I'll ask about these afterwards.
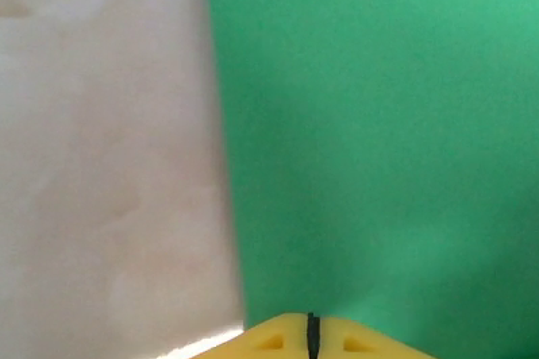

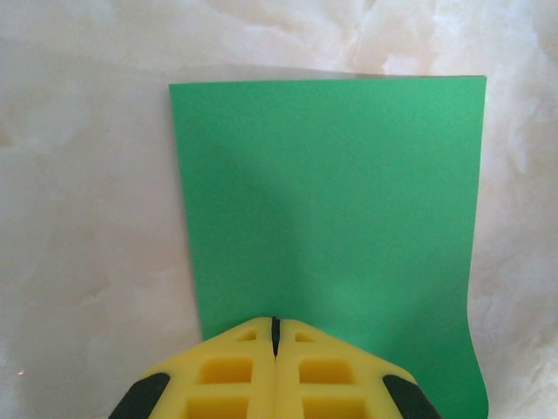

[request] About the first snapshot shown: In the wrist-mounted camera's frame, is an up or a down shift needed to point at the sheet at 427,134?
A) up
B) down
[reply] A
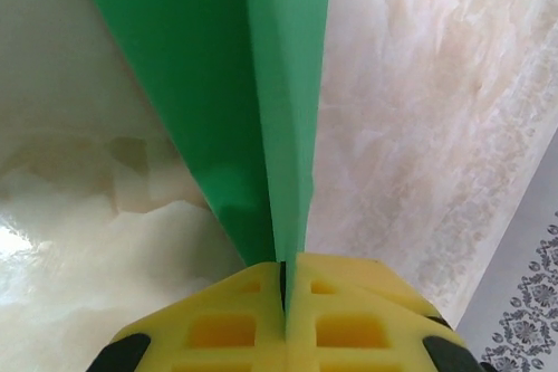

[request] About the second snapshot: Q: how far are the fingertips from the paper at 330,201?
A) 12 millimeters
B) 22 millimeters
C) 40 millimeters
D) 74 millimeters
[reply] C
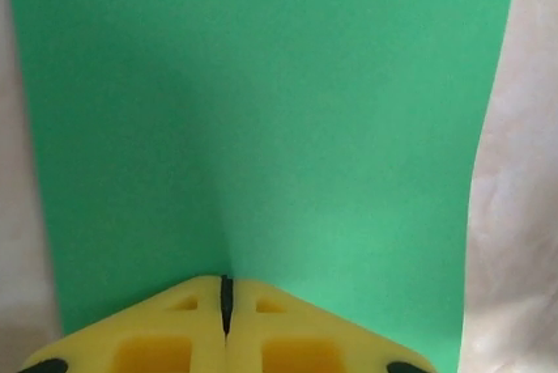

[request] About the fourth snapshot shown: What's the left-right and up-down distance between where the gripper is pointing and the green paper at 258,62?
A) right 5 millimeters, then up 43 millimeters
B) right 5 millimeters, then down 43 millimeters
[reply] A
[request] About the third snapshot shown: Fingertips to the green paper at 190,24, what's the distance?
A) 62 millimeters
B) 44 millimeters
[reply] A
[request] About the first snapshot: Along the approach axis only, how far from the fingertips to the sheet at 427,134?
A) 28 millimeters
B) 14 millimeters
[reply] A
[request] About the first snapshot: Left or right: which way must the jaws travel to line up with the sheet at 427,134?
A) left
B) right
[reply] B
